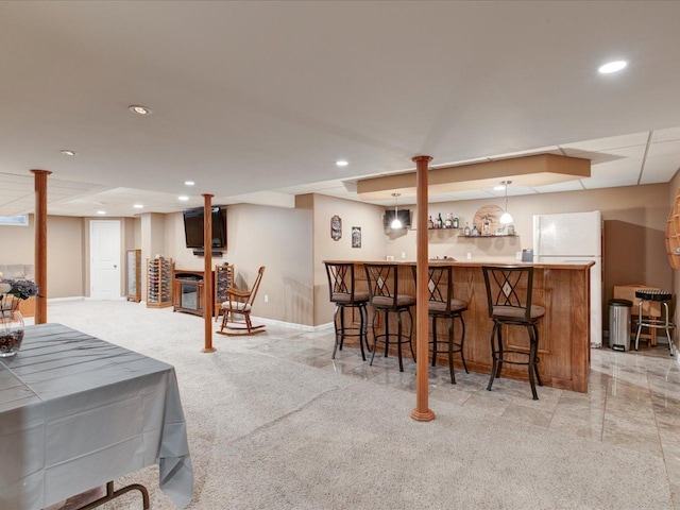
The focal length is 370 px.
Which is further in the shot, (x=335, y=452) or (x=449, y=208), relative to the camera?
(x=449, y=208)

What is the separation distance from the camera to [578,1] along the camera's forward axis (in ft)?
3.72

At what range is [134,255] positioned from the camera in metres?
9.42

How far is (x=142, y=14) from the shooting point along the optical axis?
1.19 m

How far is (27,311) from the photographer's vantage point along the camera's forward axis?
793cm

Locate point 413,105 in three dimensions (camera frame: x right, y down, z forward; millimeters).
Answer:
(402, -812, 1997)

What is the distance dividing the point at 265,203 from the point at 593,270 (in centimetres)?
492

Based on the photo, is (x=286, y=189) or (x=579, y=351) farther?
(x=286, y=189)

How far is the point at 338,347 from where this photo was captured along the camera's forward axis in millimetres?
5113

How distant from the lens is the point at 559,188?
5.71m

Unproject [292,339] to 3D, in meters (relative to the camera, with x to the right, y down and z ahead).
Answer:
(-0.72, 1.29, 5.61)

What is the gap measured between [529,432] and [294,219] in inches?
184

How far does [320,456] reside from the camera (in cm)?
241

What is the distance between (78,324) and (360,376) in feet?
18.6

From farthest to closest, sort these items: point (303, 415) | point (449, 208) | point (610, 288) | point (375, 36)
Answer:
point (449, 208), point (610, 288), point (303, 415), point (375, 36)

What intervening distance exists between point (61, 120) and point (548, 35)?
2.54 meters

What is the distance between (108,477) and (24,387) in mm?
508

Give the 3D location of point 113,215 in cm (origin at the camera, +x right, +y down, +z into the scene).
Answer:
(-579, -102, 937)

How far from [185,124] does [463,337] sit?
11.3 ft

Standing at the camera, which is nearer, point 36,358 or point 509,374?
point 36,358

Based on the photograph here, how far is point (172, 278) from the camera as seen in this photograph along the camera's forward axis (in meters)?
8.58

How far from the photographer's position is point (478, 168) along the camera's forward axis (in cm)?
449

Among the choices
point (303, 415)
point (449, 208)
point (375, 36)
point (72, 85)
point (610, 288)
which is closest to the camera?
point (375, 36)
